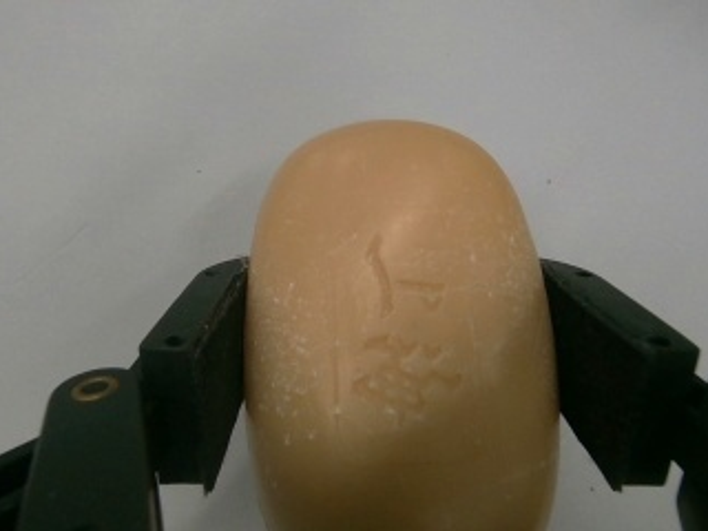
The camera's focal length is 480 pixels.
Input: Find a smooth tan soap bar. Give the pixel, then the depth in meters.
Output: (x=399, y=332), 0.074 metres
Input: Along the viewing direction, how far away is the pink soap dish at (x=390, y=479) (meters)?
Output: I'd need a view that shows the pink soap dish, and this one doesn't.
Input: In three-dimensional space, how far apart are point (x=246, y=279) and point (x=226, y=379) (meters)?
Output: Looks like 0.020 metres.
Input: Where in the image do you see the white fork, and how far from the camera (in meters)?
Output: I don't see the white fork anywhere in the frame.
